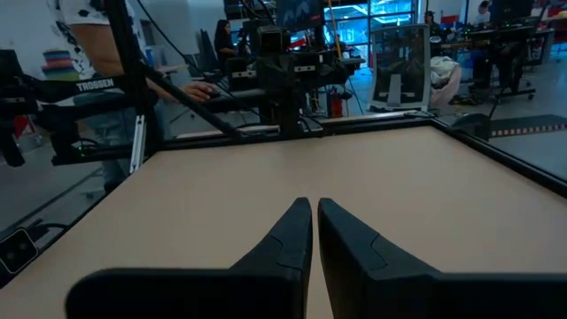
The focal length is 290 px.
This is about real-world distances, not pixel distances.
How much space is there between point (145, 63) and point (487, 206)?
0.740 metres

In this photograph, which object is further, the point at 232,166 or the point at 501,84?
the point at 501,84

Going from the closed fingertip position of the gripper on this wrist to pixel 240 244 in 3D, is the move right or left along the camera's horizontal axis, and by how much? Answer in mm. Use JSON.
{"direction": "left", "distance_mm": 68}

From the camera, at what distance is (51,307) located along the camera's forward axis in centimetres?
29.8

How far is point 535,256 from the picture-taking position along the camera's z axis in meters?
0.297

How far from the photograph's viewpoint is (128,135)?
806 mm

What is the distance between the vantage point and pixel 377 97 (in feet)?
8.218

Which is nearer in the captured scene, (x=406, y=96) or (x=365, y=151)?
(x=365, y=151)

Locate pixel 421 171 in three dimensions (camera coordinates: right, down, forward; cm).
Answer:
(23.9, 1.9, 50.5)

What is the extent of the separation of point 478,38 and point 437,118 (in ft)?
12.708

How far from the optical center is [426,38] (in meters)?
2.151

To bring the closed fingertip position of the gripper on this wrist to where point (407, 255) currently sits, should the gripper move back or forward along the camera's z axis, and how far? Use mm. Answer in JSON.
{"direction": "back", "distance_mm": 45}

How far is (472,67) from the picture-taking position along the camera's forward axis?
12.594 ft

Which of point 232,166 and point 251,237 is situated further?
point 232,166

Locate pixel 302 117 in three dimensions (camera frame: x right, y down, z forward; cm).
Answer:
(4.5, -11.4, 75.8)

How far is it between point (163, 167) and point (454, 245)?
57.2 cm

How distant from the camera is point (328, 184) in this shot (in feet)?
1.620

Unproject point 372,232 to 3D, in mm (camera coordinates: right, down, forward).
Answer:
(23, 19, 76)

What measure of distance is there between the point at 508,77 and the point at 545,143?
1.643 meters

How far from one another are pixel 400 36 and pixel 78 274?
2.571 m

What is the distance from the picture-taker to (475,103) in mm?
3669

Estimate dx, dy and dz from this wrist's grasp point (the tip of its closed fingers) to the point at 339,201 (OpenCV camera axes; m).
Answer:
(0.073, 0.044, 0.331)

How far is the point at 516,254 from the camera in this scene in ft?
0.991

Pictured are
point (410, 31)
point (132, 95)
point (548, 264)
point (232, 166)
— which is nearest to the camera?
point (548, 264)

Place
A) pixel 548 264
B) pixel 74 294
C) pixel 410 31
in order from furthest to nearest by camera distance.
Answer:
pixel 410 31 > pixel 548 264 > pixel 74 294

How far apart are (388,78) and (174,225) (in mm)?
2387

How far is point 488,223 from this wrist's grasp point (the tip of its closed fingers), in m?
0.349
